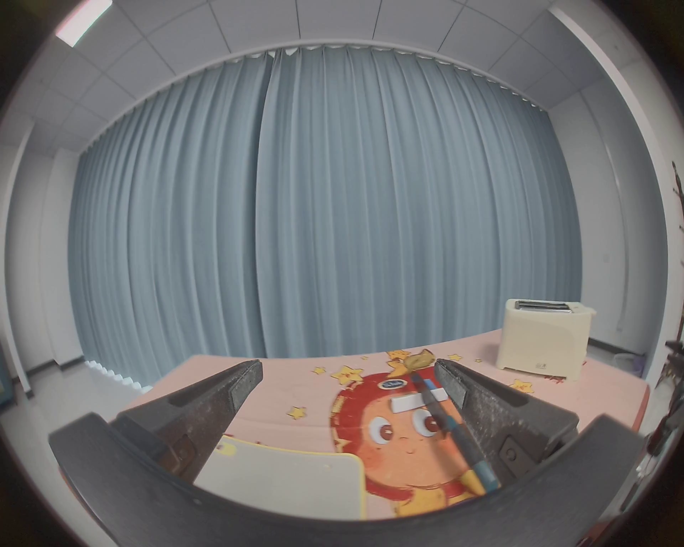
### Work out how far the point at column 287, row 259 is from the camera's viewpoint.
40.0 in

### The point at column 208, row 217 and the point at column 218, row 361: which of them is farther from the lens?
the point at column 208, row 217

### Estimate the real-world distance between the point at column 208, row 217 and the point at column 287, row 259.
22.8 in

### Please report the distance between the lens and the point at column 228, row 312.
39.4 in

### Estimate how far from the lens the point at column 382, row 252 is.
40.5 in

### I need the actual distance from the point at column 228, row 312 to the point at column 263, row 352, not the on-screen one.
12.5 in

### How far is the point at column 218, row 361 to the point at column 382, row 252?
36.1 in

